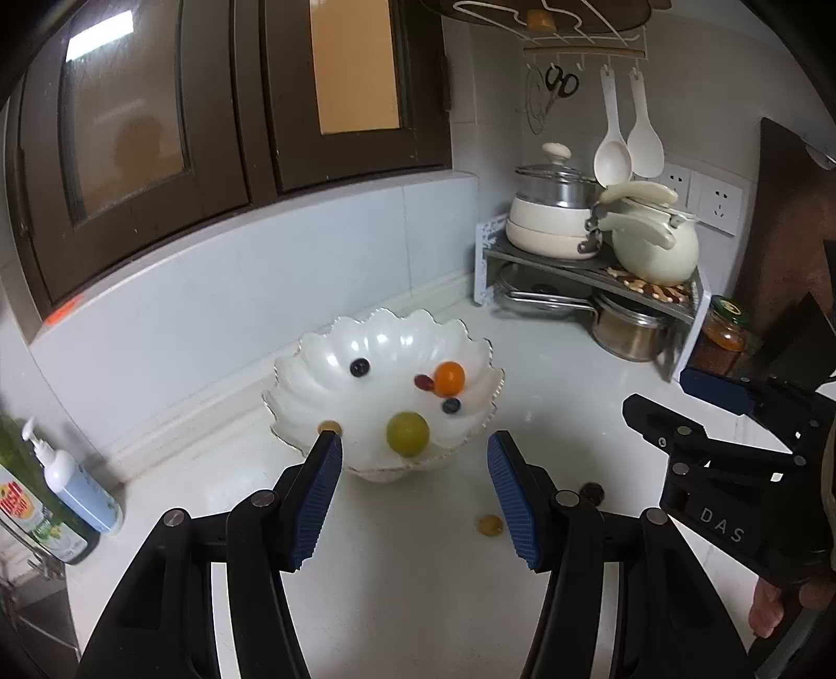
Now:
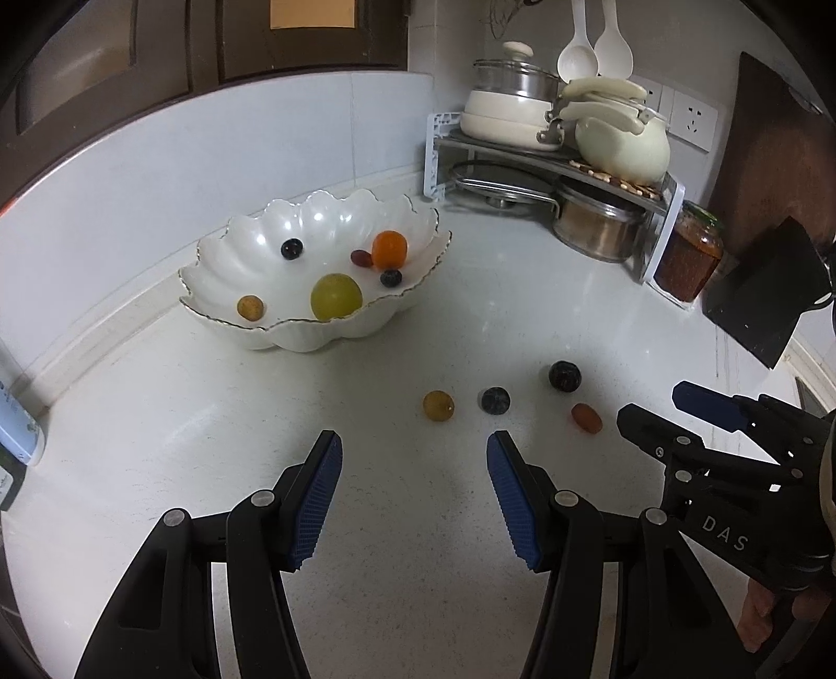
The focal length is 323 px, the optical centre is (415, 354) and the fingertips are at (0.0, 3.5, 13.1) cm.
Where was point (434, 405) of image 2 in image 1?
[487, 527]
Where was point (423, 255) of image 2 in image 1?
[479, 384]
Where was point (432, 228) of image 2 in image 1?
[487, 359]
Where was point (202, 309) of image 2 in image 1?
[287, 434]
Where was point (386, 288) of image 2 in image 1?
[447, 416]
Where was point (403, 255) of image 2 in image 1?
[461, 385]
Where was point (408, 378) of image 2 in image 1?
[466, 504]
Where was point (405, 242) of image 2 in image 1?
[463, 372]
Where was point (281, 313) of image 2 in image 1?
[357, 437]
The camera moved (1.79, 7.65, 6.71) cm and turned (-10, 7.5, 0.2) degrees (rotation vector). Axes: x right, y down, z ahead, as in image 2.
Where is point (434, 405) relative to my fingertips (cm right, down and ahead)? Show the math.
Match in image 1: (487, 527)
Lens distortion: too large to triangulate
Depth by eye ≈ 23.1 cm
Right of the camera = (x - centre x) × depth / focal length = (434 - 415) × 23.1 / 323 = 1.4 cm
Down from the camera = (y - centre y) × depth / focal length = (405 - 354) × 23.1 / 323 = 3.6 cm
Offset = (right, down, depth) - fingertips = (1.4, 3.6, 23.1) - (0.0, 3.5, 13.1) = (1.4, 0.1, 10.0) cm
Between the fingers? no
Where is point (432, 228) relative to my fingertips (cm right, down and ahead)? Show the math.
Match in image 1: (487, 359)
Lens distortion: too large to triangulate
Depth by eye ≈ 33.4 cm
Right of the camera ≈ 2.0 cm
Down from the camera ≈ -13.8 cm
Offset = (right, down, depth) - fingertips = (2.0, -13.8, 33.4) - (0.0, 3.5, 13.1) = (2.0, -17.3, 20.3) cm
Between the fingers? no
